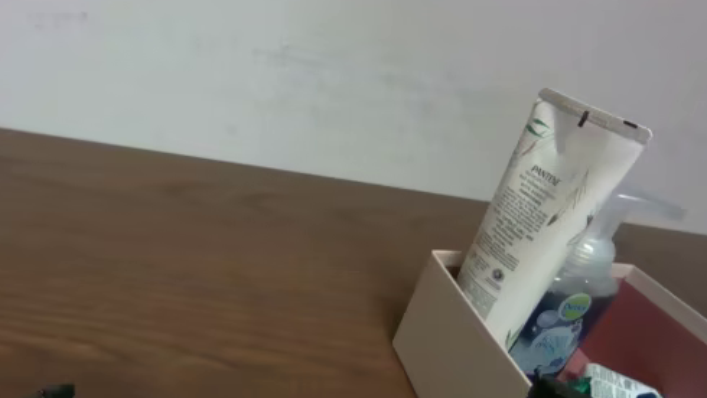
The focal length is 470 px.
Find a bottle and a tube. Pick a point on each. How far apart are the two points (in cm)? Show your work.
Bottle: at (574, 302), depth ≈ 31.4 cm
Tube: at (582, 144), depth ≈ 24.4 cm
Gap in the image plane ≈ 10.0 cm
Depth gap = 31.4 − 24.4 = 7.0 cm
Distance = √(gap in the image plane² + depth gap²) = √(10.0² + 7.0²) = 12.2 cm
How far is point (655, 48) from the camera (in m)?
0.582
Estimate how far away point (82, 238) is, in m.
0.406
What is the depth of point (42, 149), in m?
0.528
